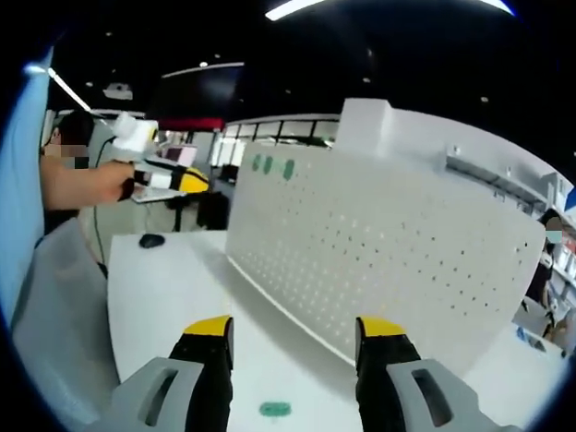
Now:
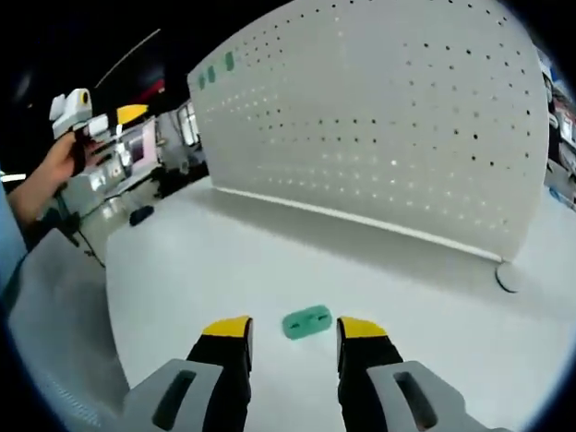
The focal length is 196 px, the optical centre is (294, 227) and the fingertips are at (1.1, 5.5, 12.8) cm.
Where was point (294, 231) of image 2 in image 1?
[275, 333]
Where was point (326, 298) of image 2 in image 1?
[289, 398]
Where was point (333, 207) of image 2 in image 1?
[309, 326]
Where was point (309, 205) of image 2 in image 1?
[292, 316]
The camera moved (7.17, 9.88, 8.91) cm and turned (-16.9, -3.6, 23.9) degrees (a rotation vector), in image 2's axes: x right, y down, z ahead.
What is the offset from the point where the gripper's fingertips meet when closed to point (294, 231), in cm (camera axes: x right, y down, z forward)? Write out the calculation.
In image 1: (275, 333)
Lens distortion: too large to triangulate
Depth by eye ~ 30.0 cm
Right of the camera = (x - centre x) * depth / focal length = (294 - 294) * 30.0 / 196 = 0.0 cm
Down from the camera = (y - centre y) * depth / focal length = (231 - 227) * 30.0 / 196 = 0.6 cm
From the fingertips = (right, down, depth) - fingertips = (0.0, 0.6, 30.0) - (1.1, 5.5, 12.8) = (-1.1, -4.9, 17.2) cm
Between the fingers? no
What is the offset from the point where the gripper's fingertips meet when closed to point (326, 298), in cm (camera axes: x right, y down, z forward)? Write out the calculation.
In image 1: (289, 398)
Lens distortion: too large to triangulate
Depth by eye ~ 18.9 cm
Right of the camera ~ 3.3 cm
Down from the camera ~ 7.2 cm
From the fingertips = (right, down, depth) - fingertips = (3.3, 7.2, 18.9) - (1.1, 5.5, 12.8) = (2.2, 1.7, 6.1) cm
Between the fingers? no
